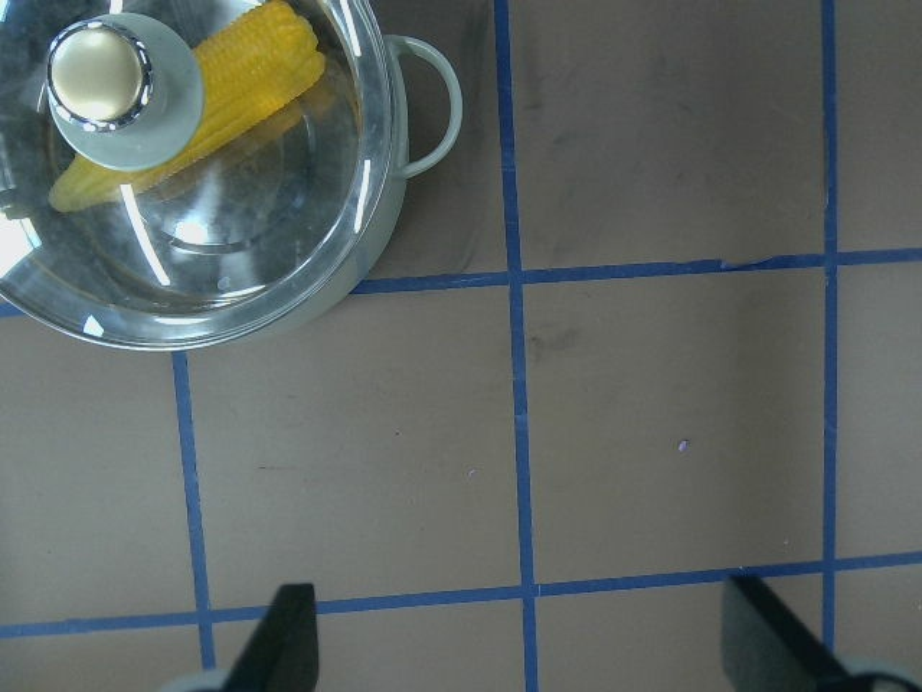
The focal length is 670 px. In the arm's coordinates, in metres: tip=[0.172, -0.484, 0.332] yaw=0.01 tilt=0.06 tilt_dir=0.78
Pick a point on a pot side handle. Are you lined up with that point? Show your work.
Pot side handle: pixel (405, 46)
Spot straight below the gripper: (462, 403)
Error right in the image: about -0.030 m
Error up in the image: about 0.206 m
Image right, in the arm's axes = (cos(yaw), sin(yaw)) = (cos(0.01), sin(0.01)) = (1.000, 0.010)
Image up, in the arm's axes = (-sin(yaw), cos(yaw)) = (-0.010, 1.000)
Move = error right * image right + error up * image up = -0.030 * (1.000, 0.010) + 0.206 * (-0.010, 1.000) = (-0.032, 0.206) m
Goal = tip + move = (0.172, -0.484) + (-0.032, 0.206) = (0.140, -0.278) m
Length of the move = sqrt((-0.032)^2 + 0.206^2) = 0.208 m
Lined up (within 0.02 m)? 0.208 >= 0.02, so no
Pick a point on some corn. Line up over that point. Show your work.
Corn: pixel (261, 61)
Spot straight below the gripper: (462, 403)
Error right in the image: about -0.113 m
Error up in the image: about 0.210 m
Image right, in the arm's axes = (cos(yaw), sin(yaw)) = (cos(0.01), sin(0.01)) = (1.000, 0.010)
Image up, in the arm's axes = (-sin(yaw), cos(yaw)) = (-0.010, 1.000)
Move = error right * image right + error up * image up = -0.113 * (1.000, 0.010) + 0.210 * (-0.010, 1.000) = (-0.115, 0.209) m
Goal = tip + move = (0.172, -0.484) + (-0.115, 0.209) = (0.057, -0.275) m
Length of the move = sqrt((-0.115)^2 + 0.209^2) = 0.239 m
Already lined up (within 0.02 m)? 0.239 >= 0.02, so no
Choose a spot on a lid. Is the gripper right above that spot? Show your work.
Lid: pixel (188, 263)
Spot straight below the gripper: (462, 403)
Error right in the image: about -0.167 m
Error up in the image: about 0.100 m
Image right, in the arm's axes = (cos(yaw), sin(yaw)) = (cos(0.01), sin(0.01)) = (1.000, 0.010)
Image up, in the arm's axes = (-sin(yaw), cos(yaw)) = (-0.010, 1.000)
Move = error right * image right + error up * image up = -0.167 * (1.000, 0.010) + 0.100 * (-0.010, 1.000) = (-0.168, 0.098) m
Goal = tip + move = (0.172, -0.484) + (-0.168, 0.098) = (0.004, -0.386) m
Length of the move = sqrt((-0.168)^2 + 0.098^2) = 0.194 m
Lined up (within 0.02 m)? 0.194 >= 0.02, so no
